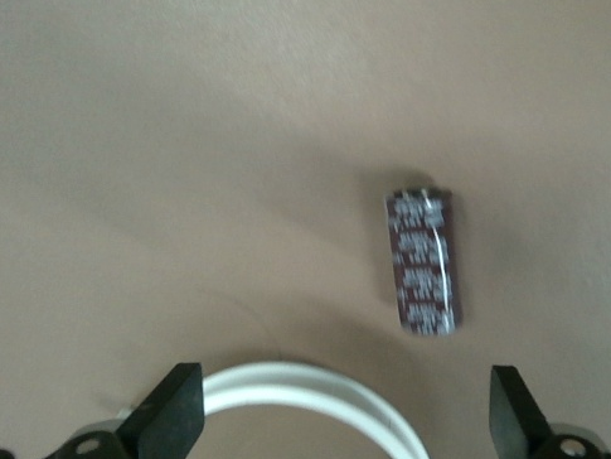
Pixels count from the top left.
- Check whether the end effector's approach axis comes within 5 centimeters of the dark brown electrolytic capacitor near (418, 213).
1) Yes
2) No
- 2
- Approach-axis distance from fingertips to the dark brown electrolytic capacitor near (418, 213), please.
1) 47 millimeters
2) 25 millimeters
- 1
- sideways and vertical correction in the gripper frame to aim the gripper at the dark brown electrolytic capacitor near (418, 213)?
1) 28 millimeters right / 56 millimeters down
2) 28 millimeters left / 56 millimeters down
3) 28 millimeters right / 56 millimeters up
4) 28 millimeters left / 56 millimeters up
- 3
